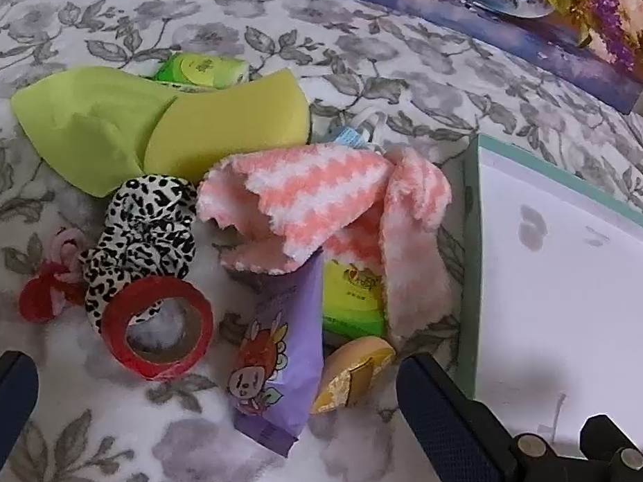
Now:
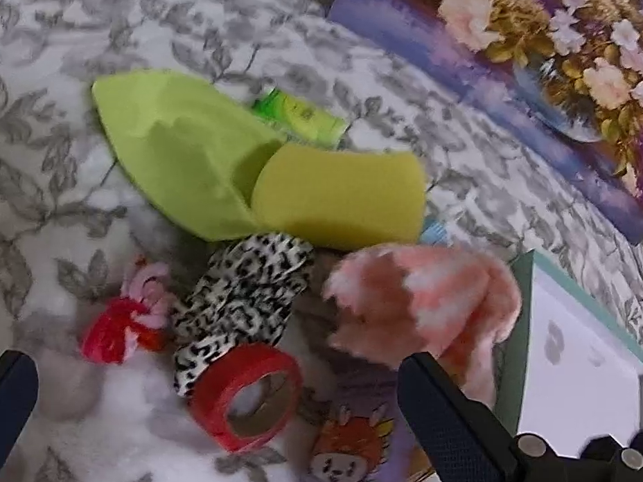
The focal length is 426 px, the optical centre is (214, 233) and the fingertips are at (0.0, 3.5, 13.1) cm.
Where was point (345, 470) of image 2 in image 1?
[251, 382]
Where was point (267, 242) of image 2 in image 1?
[138, 184]
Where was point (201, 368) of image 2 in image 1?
[103, 305]
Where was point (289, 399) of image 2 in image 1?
[200, 323]
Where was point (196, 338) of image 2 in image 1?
[91, 280]
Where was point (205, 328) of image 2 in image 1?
[96, 269]
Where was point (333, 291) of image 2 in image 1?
[208, 213]
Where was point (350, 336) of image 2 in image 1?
[240, 253]
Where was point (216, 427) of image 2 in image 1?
[125, 356]
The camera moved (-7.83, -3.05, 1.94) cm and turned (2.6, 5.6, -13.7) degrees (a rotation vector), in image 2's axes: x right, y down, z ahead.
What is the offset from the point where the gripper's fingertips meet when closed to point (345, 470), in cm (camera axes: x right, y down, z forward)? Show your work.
In image 1: (251, 382)
Lens distortion: too large to triangulate
Depth by eye ≈ 16.5 cm
Right of the camera ≈ 5.9 cm
Down from the camera ≈ 10.7 cm
Offset = (right, down, depth) − fingertips = (5.9, 10.7, 16.5) − (0.0, 3.5, 13.1) = (5.9, 7.2, 3.4) cm
Would closing now pinch that exact spot? no
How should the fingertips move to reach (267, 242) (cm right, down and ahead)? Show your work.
In image 1: (138, 184)
Lens distortion: small
Without the rotation = (138, 184) rotated by (-2.6, -5.6, 13.7) degrees = (107, 181)
Disparity in x = 107 − 267 = -160 px
Pixels from centre = 107 − 214 = -107 px
Depth = (focal length × move right − pixels from centre × move ahead) / disparity = (426 × (-7.83) − (-107) × 1.94) / (-160) = (-3335.58 − (-207.58)) / (-160) = -3128 / (-160) = 19.6 cm
Right of the camera = (x − centre x) × depth / focal length = (267 − 214) × 19.6 / 426 = 2.4 cm
Down from the camera = (y − centre y) × depth / focal length = (242 − 233) × 19.6 / 426 = 0.4 cm
Offset = (right, down, depth) − fingertips = (2.4, 0.4, 19.6) − (0.0, 3.5, 13.1) = (2.4, -3.1, 6.5) cm
Would closing now pinch that exact spot? no
